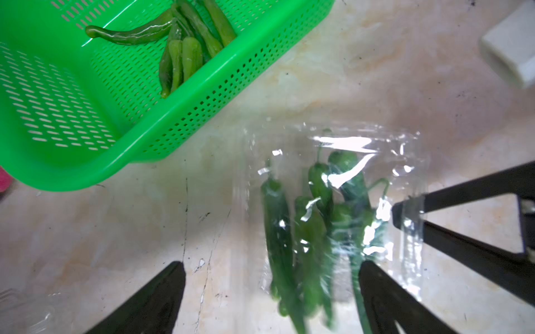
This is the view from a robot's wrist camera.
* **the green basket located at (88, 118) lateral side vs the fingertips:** Left
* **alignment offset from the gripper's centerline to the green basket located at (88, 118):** Left 199 millimeters, up 38 millimeters
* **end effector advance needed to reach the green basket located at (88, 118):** 142 millimeters
